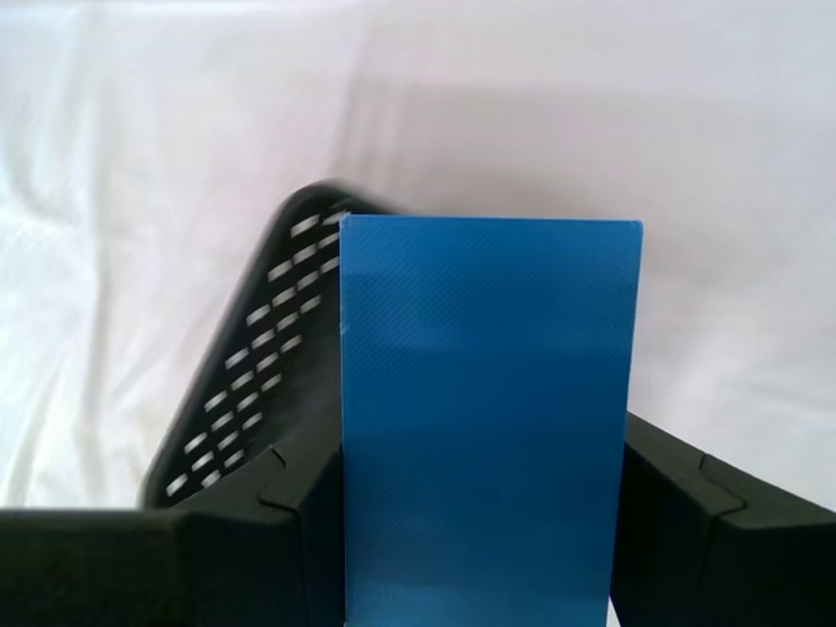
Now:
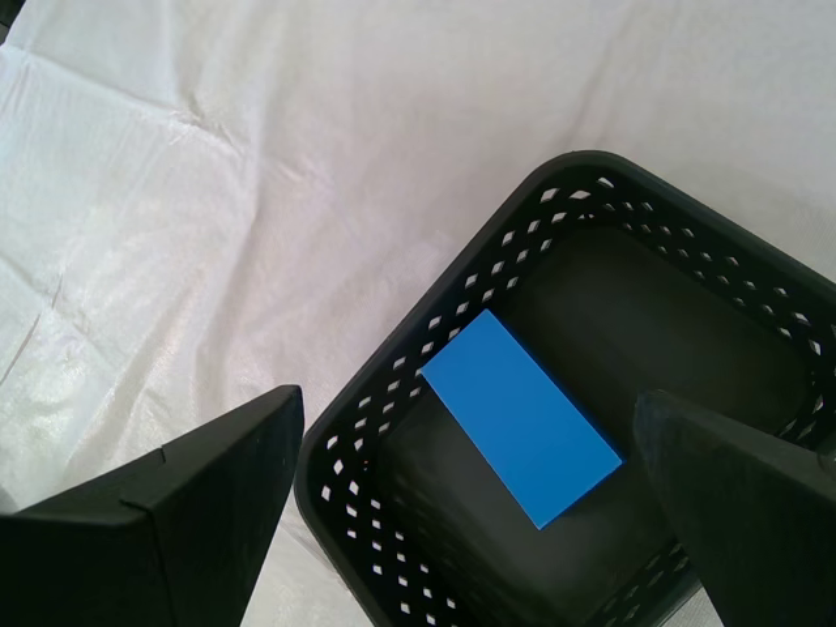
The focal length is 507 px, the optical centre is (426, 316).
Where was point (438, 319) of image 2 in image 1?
[237, 355]
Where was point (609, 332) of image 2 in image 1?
hidden
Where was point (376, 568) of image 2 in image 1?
hidden
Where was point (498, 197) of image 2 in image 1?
hidden
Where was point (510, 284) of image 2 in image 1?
[310, 307]
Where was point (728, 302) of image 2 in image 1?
hidden
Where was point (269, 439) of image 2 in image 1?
on the gripper
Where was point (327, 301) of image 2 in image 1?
[175, 354]
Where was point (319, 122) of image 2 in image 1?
[140, 190]
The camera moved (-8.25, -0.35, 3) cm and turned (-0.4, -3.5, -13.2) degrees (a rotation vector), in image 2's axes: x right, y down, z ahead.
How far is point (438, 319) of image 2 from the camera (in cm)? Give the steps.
Same point in image 1: (237, 355)
Lens distortion: small
Corrected for the turn = (237, 355) rotated by (0.4, 3.5, 13.2) degrees = (268, 311)
Shift in x = 268 - 438 = -170 px
Pixels from centre = 268 - 426 = -158 px
Depth = (focal length × move right - pixels from centre × move ahead) / shift = (507 × (-8.25) - (-158) × 3) / (-170) = (-4182.75 - (-474)) / (-170) = -3708.75 / (-170) = 21.8 cm
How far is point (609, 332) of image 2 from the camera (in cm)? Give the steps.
Same point in image 1: hidden, so can't triangulate
Estimated depth ≈ 23.4 cm
